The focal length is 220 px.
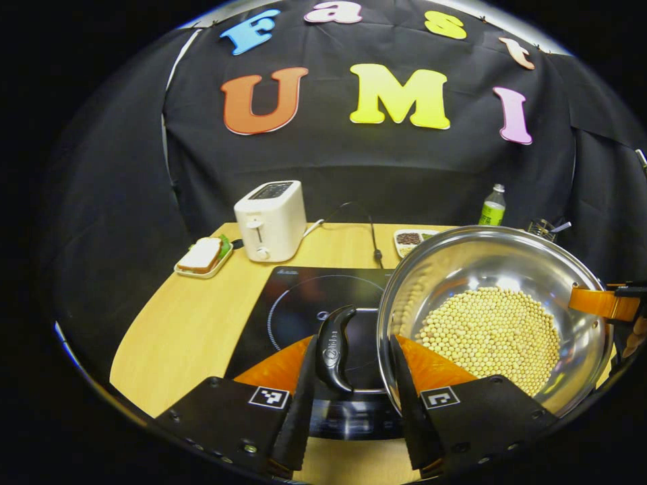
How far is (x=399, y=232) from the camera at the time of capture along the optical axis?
563 mm

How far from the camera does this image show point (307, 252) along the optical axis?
528mm

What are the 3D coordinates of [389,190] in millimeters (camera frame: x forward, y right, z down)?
(677, 215, -201)

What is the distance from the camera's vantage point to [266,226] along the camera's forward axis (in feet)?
1.405

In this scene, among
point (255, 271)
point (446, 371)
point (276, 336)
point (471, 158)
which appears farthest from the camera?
point (471, 158)

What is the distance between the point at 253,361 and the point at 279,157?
2.097 ft

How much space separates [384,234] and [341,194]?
0.734 ft

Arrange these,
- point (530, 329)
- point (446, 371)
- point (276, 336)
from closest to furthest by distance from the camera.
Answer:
point (446, 371) < point (530, 329) < point (276, 336)

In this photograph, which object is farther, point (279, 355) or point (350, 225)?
point (350, 225)

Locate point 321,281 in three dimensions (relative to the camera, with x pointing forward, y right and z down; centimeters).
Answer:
(35.9, -0.5, 7.4)

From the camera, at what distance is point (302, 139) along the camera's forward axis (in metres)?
0.613

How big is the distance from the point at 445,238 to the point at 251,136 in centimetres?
67.8

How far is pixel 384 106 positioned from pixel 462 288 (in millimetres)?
649

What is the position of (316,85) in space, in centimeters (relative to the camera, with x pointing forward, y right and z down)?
(51.4, -5.4, -56.5)

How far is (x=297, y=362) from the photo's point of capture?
0.336ft

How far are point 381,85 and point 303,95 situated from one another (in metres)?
0.249

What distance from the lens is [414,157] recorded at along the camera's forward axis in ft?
1.992

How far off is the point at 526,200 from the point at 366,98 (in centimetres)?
72.3

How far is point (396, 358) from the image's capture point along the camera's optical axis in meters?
0.097

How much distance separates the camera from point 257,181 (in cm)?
68.2

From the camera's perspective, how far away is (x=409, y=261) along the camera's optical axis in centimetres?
17.2

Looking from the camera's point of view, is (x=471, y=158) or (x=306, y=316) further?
(x=471, y=158)
